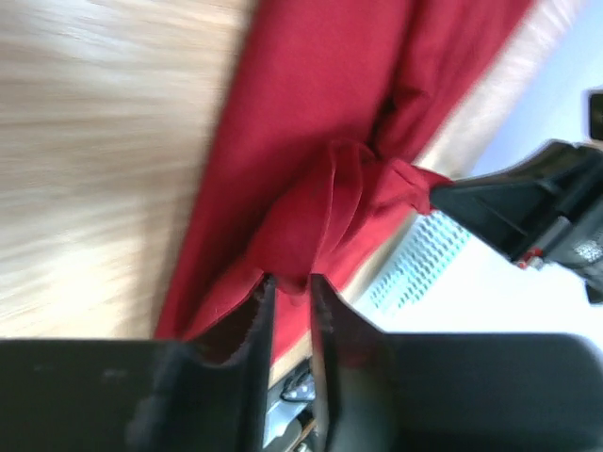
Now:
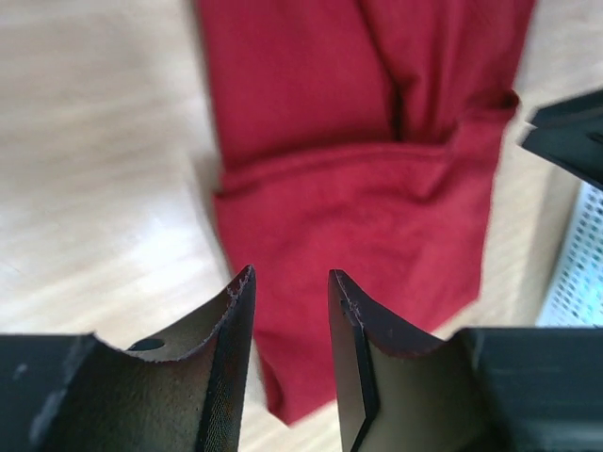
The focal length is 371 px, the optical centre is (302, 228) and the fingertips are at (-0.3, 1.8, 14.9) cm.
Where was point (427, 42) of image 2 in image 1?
[440, 54]
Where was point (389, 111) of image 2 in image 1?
[377, 114]
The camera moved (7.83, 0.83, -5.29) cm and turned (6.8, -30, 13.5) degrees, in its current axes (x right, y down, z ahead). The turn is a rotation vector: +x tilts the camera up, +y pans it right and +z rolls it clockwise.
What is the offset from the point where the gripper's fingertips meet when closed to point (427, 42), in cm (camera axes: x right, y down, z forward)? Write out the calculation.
In image 1: (440, 54)
Lens distortion: small
Without the rotation = (440, 54) rotated by (-6.8, 30, -13.5) degrees = (657, -13)
Shift in x = 657 - 427 = 230 px
Pixels from centre = 657 - 302 = 355 px
Depth = (focal length * move right - pixels from centre * move ahead) / shift = (371 * 7.83 - 355 * (-5.29)) / 230 = (2904.93 - (-1877.95)) / 230 = 4782.88 / 230 = 20.8 cm
Right of the camera = (x - centre x) * depth / focal length = (427 - 302) * 20.8 / 371 = 7.0 cm
Down from the camera = (y - centre y) * depth / focal length = (42 - 228) * 20.8 / 371 = -10.4 cm
From the fingertips = (right, down, depth) - fingertips = (7.0, -10.4, 20.8) - (-0.3, 1.8, 14.9) = (7.3, -12.2, 5.9) cm
Is that point where the fingertips would close? no
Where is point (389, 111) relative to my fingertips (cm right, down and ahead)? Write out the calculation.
In image 1: (377, 114)
Lens distortion: small
Without the rotation = (377, 114) rotated by (-6.8, 30, -13.5) degrees = (583, 93)
Shift in x = 583 - 389 = 194 px
Pixels from centre = 583 - 302 = 281 px
Depth = (focal length * move right - pixels from centre * move ahead) / shift = (371 * 7.83 - 281 * (-5.29)) / 194 = (2904.93 - (-1486.49)) / 194 = 4391.42 / 194 = 22.6 cm
Right of the camera = (x - centre x) * depth / focal length = (389 - 302) * 22.6 / 371 = 5.3 cm
Down from the camera = (y - centre y) * depth / focal length = (111 - 228) * 22.6 / 371 = -7.1 cm
From the fingertips = (right, down, depth) - fingertips = (5.3, -7.1, 22.6) - (-0.3, 1.8, 14.9) = (5.6, -8.9, 7.7) cm
Is that point where the fingertips would close? no
